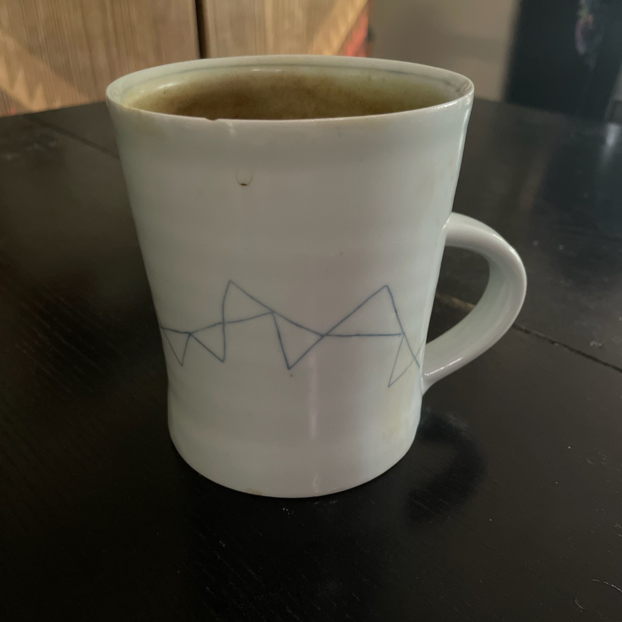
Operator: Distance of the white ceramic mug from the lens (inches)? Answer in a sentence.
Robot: The white ceramic mug appears at a camera distance of 8.1 inches.
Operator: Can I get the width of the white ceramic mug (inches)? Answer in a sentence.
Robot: A grasp on the white ceramic mug requires a jaw opening of about 3.3 inches.
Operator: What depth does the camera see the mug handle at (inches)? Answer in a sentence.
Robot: The estimated depth of the mug handle from the camera is 10.1 inches.
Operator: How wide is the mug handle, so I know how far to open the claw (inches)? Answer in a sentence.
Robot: The breadth of the mug handle is about 1.1 inches.
